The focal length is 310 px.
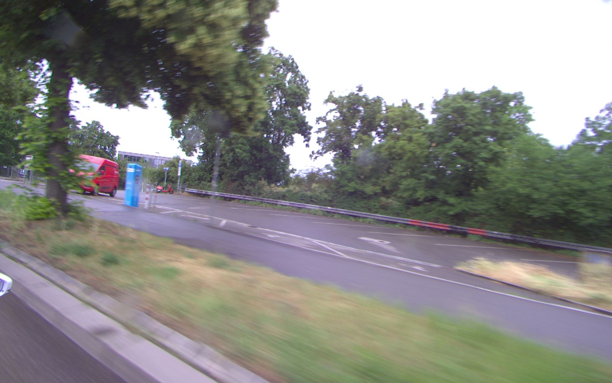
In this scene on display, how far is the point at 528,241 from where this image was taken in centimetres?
1740

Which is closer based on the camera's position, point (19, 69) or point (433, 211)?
point (19, 69)

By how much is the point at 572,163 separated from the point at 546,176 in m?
1.27

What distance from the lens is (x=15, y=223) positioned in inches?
237

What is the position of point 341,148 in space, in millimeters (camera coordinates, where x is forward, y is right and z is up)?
(26321, 2870, 4149)

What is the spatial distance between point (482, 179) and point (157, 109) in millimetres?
19636

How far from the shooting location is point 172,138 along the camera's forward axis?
31.9m

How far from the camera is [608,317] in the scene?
5849 mm

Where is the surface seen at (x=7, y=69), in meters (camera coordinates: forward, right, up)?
(7.40, -7.04, 2.96)

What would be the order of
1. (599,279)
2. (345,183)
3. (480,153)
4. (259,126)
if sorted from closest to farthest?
(599,279)
(480,153)
(345,183)
(259,126)

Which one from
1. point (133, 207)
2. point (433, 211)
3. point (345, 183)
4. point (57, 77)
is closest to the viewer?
point (57, 77)

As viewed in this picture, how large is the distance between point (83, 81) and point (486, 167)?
19.1 m

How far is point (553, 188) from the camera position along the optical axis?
15.4 meters

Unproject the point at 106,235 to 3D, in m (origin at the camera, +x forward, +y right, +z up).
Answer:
(6.09, -3.88, -0.65)

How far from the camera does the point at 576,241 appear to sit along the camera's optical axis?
16.7 metres

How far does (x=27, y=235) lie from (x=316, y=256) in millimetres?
5513

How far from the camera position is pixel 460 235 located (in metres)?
19.5

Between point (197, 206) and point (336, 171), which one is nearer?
point (197, 206)

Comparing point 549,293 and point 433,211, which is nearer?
point 549,293

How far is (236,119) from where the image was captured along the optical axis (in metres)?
10.0

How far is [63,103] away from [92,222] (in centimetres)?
266

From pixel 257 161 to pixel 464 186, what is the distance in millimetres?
17563

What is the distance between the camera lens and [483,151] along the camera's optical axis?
18.7m
